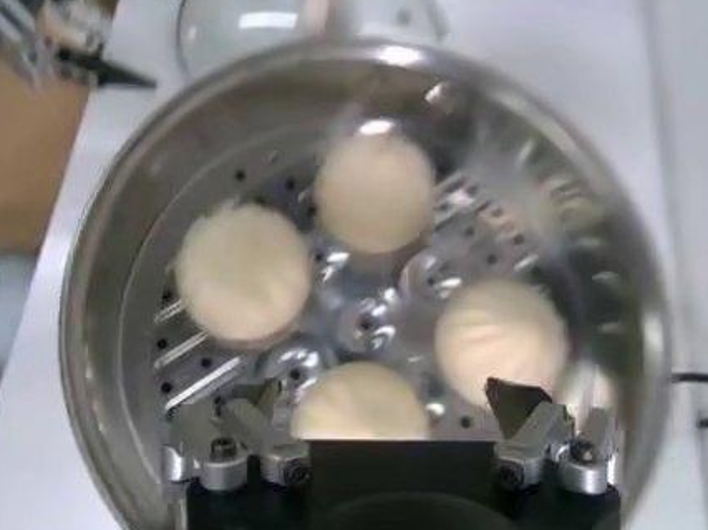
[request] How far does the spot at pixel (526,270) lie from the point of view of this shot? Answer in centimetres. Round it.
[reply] 34 centimetres.
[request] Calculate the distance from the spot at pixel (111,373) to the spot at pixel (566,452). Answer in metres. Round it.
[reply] 0.22 metres.
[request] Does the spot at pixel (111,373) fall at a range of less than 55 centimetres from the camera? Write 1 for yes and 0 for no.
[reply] 1
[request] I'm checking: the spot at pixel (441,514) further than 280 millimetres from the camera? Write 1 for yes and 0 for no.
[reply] 0
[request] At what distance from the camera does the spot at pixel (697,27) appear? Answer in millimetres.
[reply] 575 millimetres.
